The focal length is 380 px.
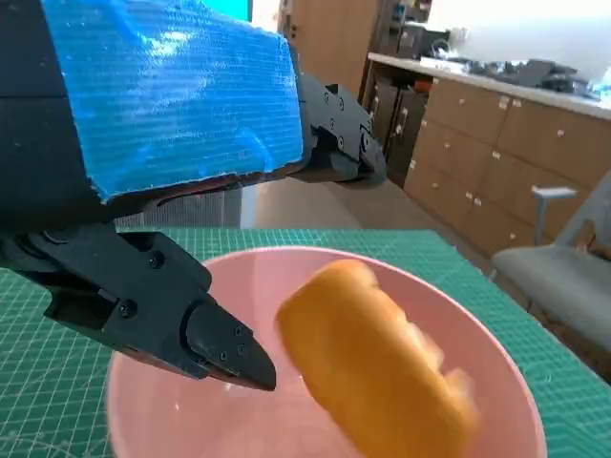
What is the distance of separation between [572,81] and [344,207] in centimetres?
131.1

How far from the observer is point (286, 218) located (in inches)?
79.02

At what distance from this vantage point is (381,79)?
3.030 meters

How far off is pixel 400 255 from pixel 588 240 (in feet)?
3.894

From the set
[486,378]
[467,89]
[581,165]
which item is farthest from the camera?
[467,89]

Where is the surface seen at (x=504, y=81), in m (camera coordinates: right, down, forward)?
(1.125, -0.843, 2.085)

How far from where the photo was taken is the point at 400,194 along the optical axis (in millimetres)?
2598

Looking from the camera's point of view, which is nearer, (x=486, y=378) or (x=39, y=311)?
(x=486, y=378)

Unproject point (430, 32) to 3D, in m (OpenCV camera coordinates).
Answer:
(0.944, -1.491, 2.787)

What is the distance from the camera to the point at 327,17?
3221 mm

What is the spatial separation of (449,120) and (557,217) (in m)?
0.946

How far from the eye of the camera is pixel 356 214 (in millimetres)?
2178

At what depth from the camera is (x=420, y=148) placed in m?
2.450

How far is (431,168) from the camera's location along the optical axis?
235.6 centimetres

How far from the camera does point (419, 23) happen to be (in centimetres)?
287.9

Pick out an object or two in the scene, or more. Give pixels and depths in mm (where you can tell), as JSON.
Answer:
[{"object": "grey chair", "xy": [562, 278], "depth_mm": 1084}, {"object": "roll", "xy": [377, 367]}, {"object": "bowl", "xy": [506, 395]}]

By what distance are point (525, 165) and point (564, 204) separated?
1.087 feet

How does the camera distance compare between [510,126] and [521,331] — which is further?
[510,126]
